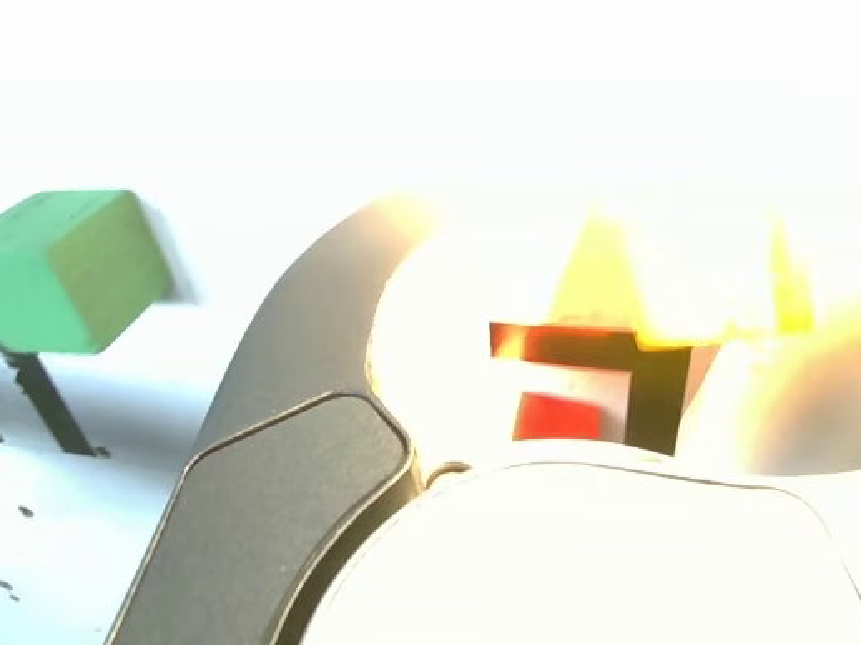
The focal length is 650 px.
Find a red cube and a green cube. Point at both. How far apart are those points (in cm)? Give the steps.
Red cube: at (565, 404), depth ≈ 23.0 cm
Green cube: at (62, 268), depth ≈ 19.1 cm
Difference across the image ≈ 16.2 cm
Depth difference = 23.0 - 19.1 = 3.9 cm
Total distance = √(difference across the image² + depth difference²) = √(16.2² + 3.9²) = 16.7 cm
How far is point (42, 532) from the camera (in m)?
0.378
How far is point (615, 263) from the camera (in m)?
0.195
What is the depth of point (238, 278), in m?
0.230
